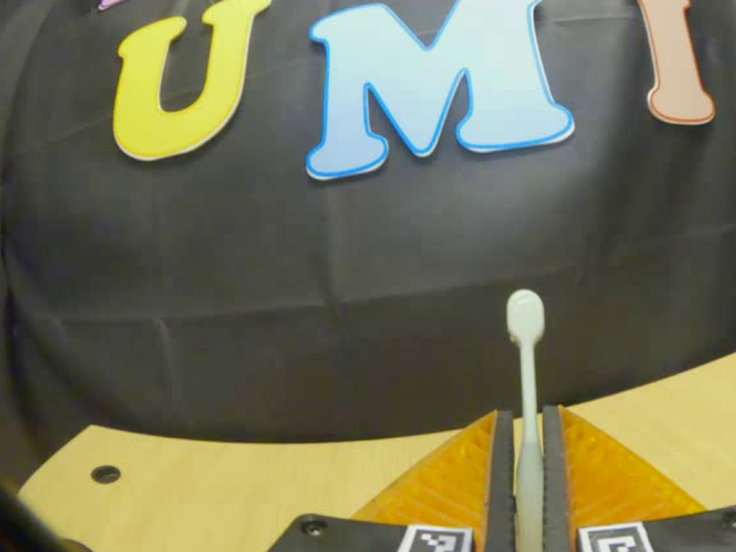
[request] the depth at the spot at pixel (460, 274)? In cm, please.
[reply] Depth: 62.4 centimeters.
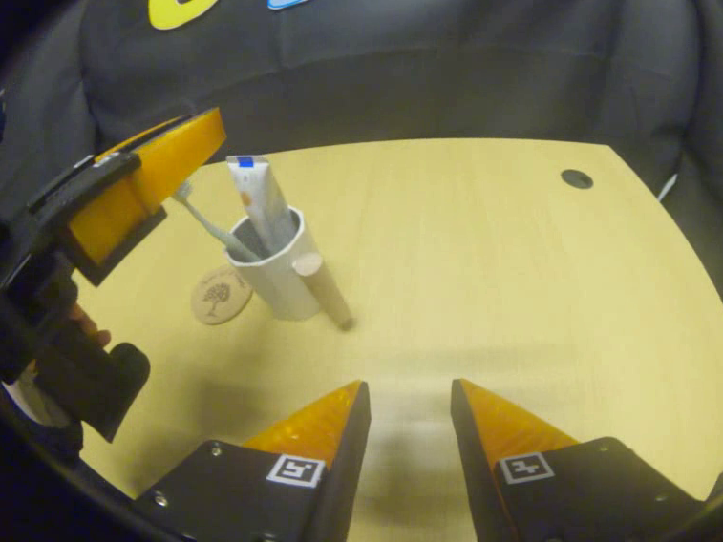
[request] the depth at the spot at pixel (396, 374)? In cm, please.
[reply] Depth: 26.0 centimeters.
